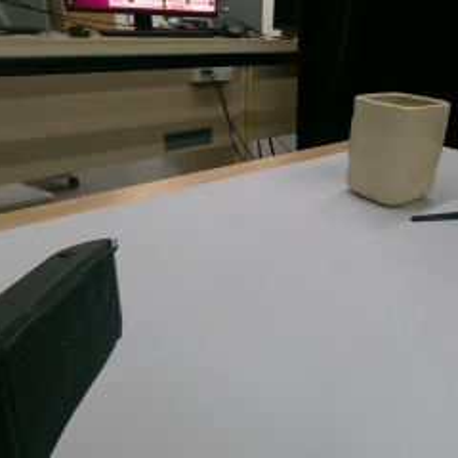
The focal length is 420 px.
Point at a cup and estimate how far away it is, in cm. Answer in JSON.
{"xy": [397, 134], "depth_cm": 41.0}
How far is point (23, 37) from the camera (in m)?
1.218
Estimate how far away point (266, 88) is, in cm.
171.3
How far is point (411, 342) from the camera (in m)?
0.258
